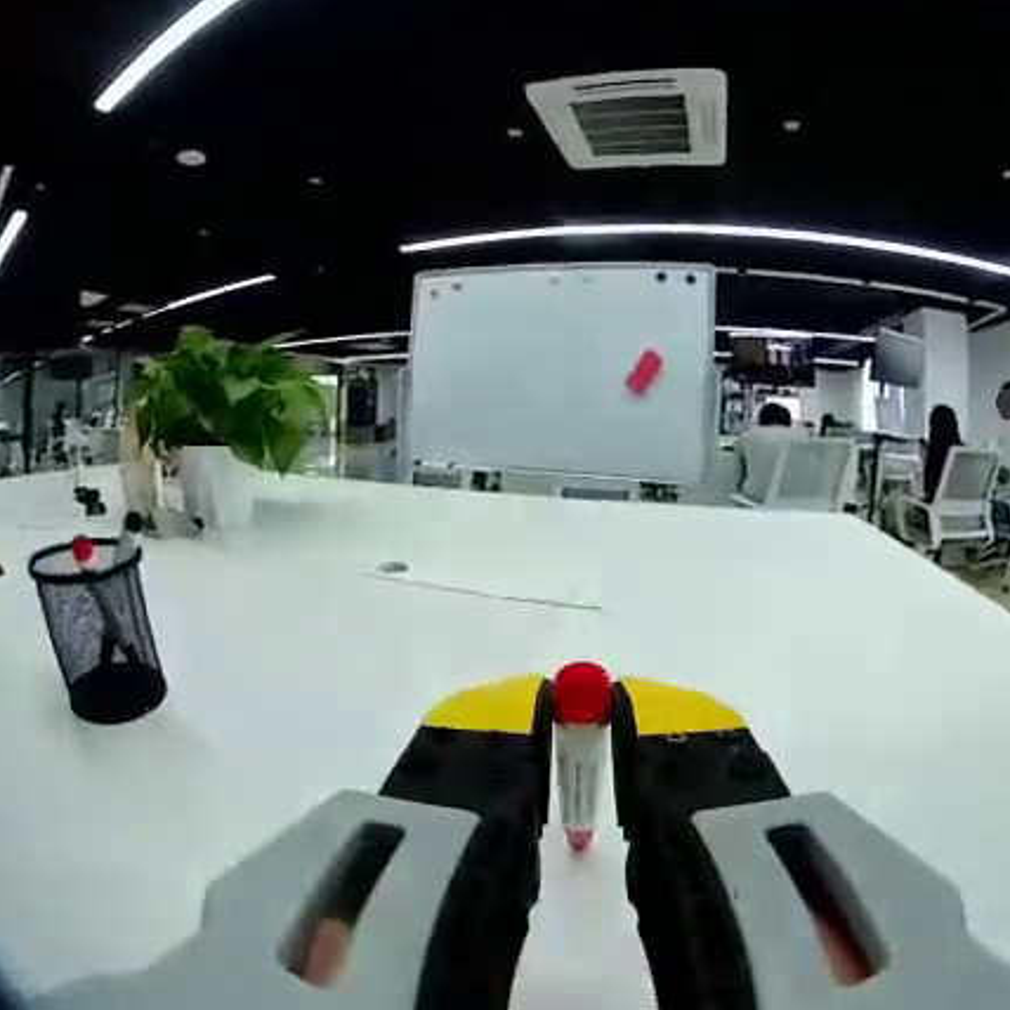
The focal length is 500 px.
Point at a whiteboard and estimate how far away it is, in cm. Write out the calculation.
Position in the image: (522, 350)
Opposite edges: (561, 267), (561, 473)
Apparent size = 473 - 267 = 206 px
Actual size ≈ 59.8 cm
Distance = focal length · actual size / apparent size = 500 · 59.8 / 206 = 145.1 cm
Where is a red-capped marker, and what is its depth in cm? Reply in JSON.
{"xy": [581, 687], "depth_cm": 10.8}
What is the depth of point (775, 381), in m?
3.297
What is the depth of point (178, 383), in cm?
60.8
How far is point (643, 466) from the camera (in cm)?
134.9
